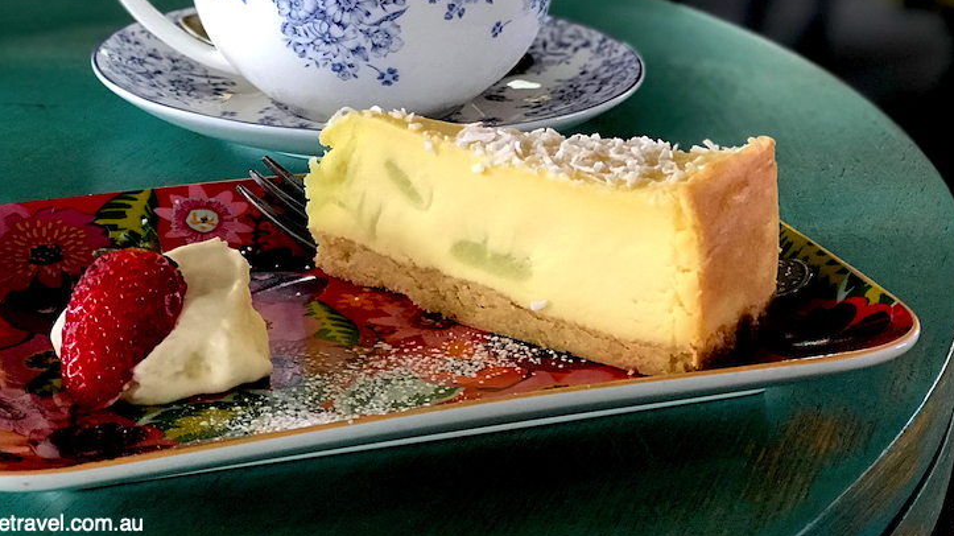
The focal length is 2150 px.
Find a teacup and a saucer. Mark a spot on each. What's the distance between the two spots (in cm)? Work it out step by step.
Teacup: at (347, 19), depth ≈ 60.2 cm
Saucer: at (259, 120), depth ≈ 61.4 cm
Gap in the image plane ≈ 3.9 cm
Depth gap = 61.4 - 60.2 = 1.2 cm
Distance = √(gap in the image plane² + depth gap²) = √(3.9² + 1.2²) = 4.1 cm
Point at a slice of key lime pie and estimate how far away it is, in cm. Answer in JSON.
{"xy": [552, 235], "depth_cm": 51.7}
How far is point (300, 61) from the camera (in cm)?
61.0
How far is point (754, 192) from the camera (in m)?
0.517
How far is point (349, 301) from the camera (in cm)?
53.1
